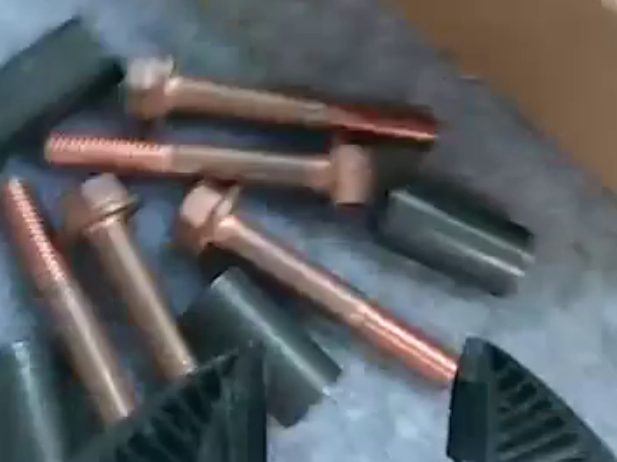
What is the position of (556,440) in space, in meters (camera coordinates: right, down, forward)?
(0.032, 0.027, 0.101)

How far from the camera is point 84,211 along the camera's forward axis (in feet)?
0.557

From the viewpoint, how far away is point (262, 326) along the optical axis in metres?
0.166

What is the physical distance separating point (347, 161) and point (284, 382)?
5.0 cm

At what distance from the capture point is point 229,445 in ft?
0.382

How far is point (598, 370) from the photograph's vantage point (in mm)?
183

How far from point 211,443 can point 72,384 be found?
71mm

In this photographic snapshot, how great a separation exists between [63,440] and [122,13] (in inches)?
3.70

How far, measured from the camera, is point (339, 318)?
17.3 centimetres

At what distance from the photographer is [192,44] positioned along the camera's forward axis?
0.183 meters

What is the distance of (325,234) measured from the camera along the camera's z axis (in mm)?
181

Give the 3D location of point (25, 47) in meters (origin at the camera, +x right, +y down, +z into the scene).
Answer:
(-0.062, -0.040, 0.179)

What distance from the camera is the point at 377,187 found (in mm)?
179

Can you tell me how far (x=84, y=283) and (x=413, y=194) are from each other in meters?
0.075

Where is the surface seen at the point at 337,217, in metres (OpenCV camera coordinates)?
(0.007, -0.003, 0.182)

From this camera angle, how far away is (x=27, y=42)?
0.587 ft

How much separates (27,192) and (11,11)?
41 mm
